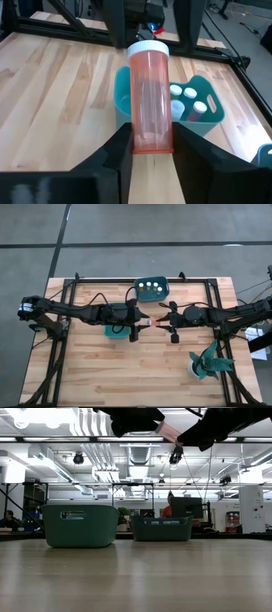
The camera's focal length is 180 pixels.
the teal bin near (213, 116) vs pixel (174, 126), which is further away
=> The teal bin near (213, 116).
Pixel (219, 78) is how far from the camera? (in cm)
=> 55.1 cm.
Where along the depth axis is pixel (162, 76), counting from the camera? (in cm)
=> 10.6 cm.
